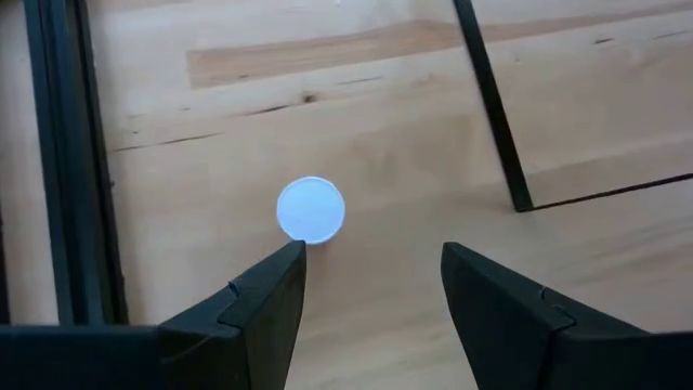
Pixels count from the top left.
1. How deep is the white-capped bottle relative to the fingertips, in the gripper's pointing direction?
0.035 m
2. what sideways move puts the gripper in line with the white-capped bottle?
left by 0.025 m
